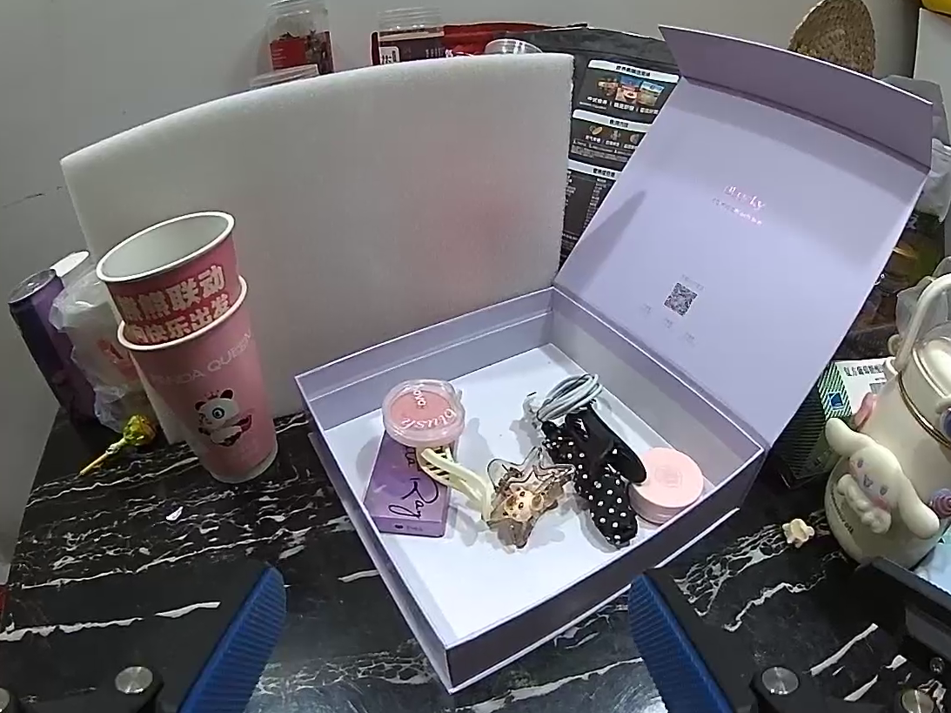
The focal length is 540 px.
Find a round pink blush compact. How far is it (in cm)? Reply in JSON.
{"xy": [425, 409], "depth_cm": 33.2}
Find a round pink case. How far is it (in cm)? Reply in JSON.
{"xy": [668, 488], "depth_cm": 31.2}
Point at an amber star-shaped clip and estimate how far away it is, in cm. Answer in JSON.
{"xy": [525, 502], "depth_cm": 29.9}
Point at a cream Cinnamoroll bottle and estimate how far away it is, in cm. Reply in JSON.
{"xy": [907, 431], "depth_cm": 21.7}
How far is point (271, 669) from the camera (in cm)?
26.5
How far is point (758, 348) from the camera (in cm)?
29.6
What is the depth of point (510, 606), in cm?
28.7
